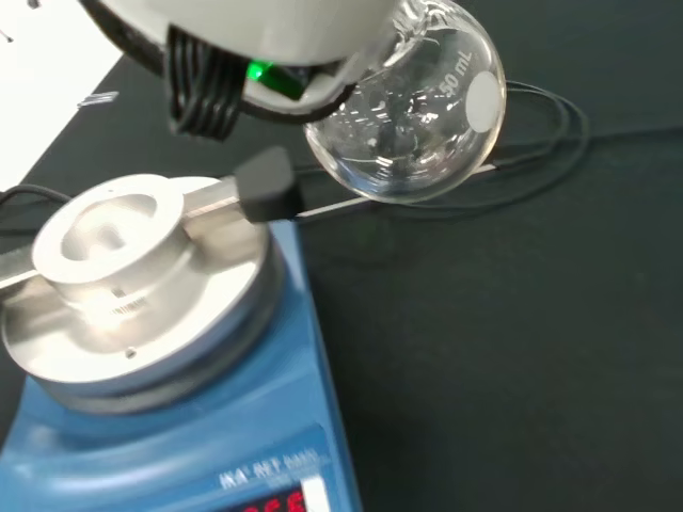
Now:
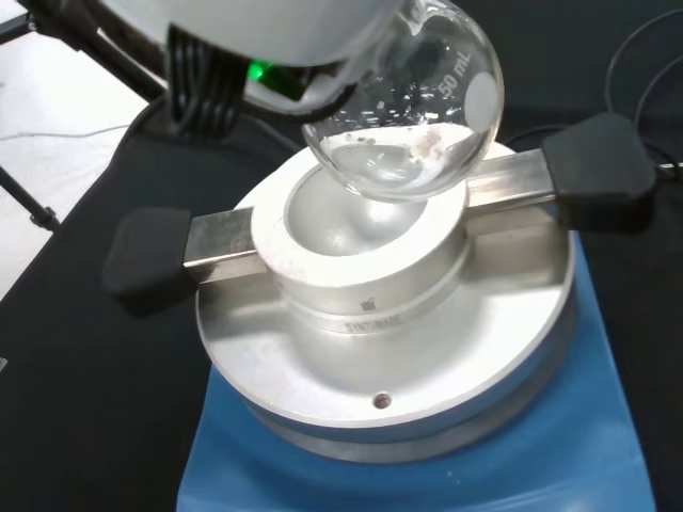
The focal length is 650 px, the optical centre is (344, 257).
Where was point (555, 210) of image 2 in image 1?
[243, 211]
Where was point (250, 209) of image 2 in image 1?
[36, 245]
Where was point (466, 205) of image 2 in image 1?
[184, 213]
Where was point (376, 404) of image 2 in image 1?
[127, 357]
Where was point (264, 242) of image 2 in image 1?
[42, 263]
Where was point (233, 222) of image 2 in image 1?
[21, 255]
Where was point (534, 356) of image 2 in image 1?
[236, 308]
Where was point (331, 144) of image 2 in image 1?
moved
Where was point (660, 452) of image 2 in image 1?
[373, 382]
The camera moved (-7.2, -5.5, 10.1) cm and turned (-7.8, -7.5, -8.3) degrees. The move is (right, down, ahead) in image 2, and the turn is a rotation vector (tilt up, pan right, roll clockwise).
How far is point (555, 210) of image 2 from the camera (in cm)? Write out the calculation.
In image 1: (243, 211)
Lens distortion: small
Without the rotation = (243, 211) rotated by (7.8, 7.5, 8.3) degrees = (342, 114)
Shift in x = 342 − 555 = -213 px
Pixels from centre = 342 − 344 = -2 px
Depth = (focal length × move right − pixels from centre × move ahead) ÷ shift = (650 × (-7.2) − (-2) × 10.1) ÷ (-213) = (-4680 − (-20.2)) ÷ (-213) = -4659.8 ÷ (-213) = 21.9 cm
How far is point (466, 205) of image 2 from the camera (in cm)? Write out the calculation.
In image 1: (184, 213)
Lens distortion: small
Without the rotation = (184, 213) rotated by (7.8, 7.5, 8.3) degrees = (284, 108)
Shift in x = 284 − 466 = -182 px
Pixels from centre = 284 − 344 = -60 px
Depth = (focal length × move right − pixels from centre × move ahead) ÷ shift = (650 × (-7.2) − (-60) × 10.1) ÷ (-182) = (-4680 − (-606)) ÷ (-182) = -4074 ÷ (-182) = 22.4 cm
